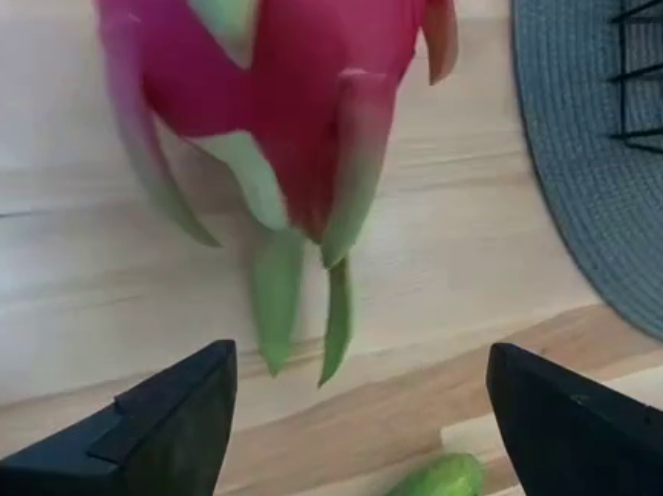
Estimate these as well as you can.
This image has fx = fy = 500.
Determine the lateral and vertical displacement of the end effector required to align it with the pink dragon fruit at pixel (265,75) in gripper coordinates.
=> left 0.024m, up 0.060m
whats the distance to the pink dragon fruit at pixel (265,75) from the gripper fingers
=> 0.069m
